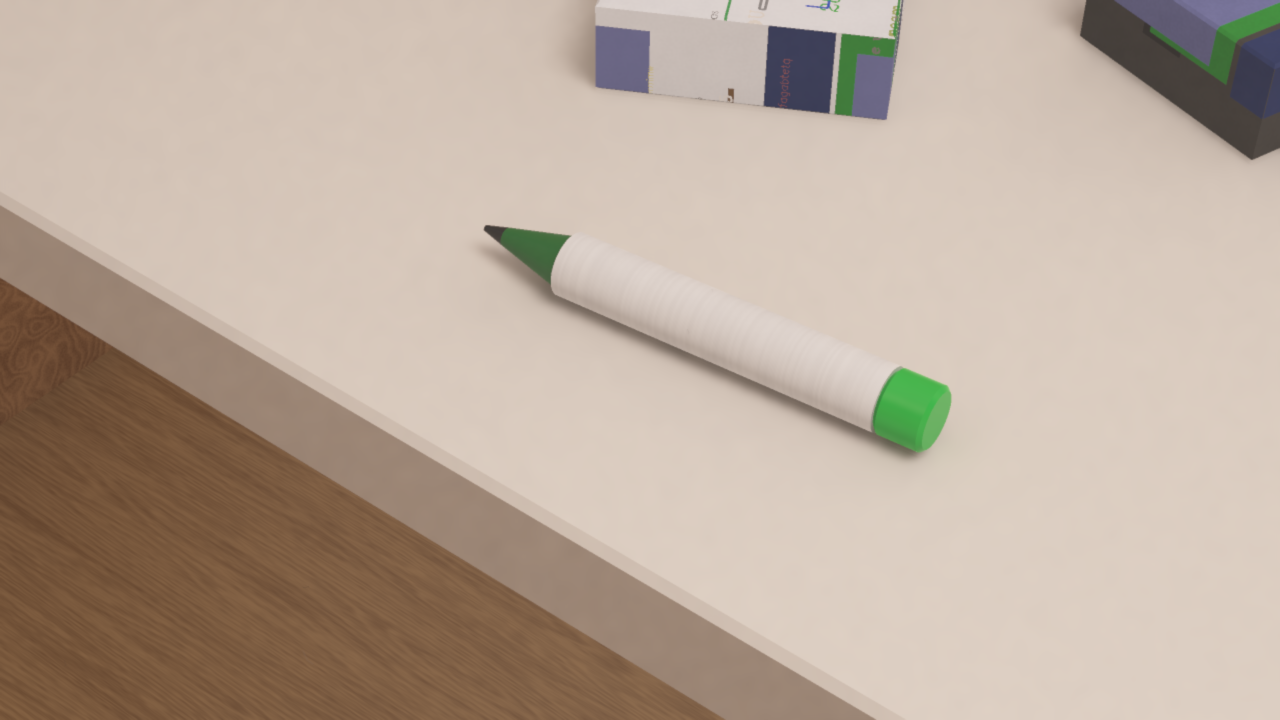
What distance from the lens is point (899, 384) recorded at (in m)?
0.457

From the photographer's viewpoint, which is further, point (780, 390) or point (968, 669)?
point (780, 390)

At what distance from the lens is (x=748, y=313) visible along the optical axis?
473 mm

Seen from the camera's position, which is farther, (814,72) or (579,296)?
(814,72)

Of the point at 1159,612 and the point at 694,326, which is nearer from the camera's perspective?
the point at 1159,612

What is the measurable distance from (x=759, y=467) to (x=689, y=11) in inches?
5.28

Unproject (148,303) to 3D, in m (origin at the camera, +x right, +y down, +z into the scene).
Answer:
(-0.111, -0.013, 0.505)

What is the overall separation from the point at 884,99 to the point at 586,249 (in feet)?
0.329

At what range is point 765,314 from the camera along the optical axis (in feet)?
1.552

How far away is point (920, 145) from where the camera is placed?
0.544 meters

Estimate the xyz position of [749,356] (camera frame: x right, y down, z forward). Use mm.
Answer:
(23, -1, 470)

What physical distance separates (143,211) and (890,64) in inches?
7.15

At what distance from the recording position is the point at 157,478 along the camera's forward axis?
1.400 metres

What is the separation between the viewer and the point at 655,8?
541 millimetres

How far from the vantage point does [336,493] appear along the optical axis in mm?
1393

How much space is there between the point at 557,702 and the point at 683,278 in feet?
2.690

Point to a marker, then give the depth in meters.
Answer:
(736, 335), 0.471 meters

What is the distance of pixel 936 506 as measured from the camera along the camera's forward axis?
452mm
